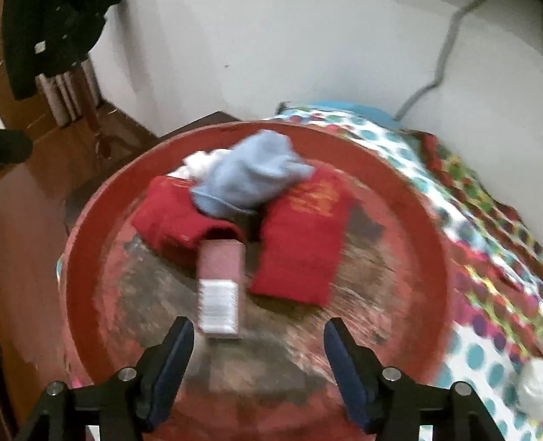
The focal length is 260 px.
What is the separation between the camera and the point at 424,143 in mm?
313

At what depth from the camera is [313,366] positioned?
0.160 m

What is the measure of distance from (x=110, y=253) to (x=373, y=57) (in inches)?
17.07

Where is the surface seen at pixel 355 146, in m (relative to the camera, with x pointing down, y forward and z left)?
(-0.083, 0.271, -0.092)

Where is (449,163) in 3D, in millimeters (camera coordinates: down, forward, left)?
(-90, 309, -254)

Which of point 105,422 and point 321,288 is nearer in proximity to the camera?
point 105,422

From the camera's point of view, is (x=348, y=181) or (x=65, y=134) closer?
(x=348, y=181)

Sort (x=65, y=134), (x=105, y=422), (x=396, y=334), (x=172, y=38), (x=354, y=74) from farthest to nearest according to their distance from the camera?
1. (x=65, y=134)
2. (x=172, y=38)
3. (x=354, y=74)
4. (x=396, y=334)
5. (x=105, y=422)

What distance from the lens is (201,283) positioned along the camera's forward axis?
0.527 ft

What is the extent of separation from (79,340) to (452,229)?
0.355 meters

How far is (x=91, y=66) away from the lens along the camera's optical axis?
5.469ft

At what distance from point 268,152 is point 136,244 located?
147 millimetres

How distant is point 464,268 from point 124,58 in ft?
5.164

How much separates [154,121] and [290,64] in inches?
39.55

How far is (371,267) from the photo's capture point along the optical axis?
0.214m

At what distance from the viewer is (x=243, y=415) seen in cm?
13.5

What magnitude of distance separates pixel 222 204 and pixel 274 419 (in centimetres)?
15.3

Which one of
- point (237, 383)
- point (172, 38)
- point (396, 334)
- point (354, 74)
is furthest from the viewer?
point (172, 38)

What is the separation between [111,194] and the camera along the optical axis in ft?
0.745

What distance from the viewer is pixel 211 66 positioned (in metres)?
0.628

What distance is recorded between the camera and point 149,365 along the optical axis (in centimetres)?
7.2

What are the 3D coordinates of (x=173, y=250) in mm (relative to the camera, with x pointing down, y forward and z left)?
(21, 187, 73)

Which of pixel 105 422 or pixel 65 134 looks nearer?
pixel 105 422
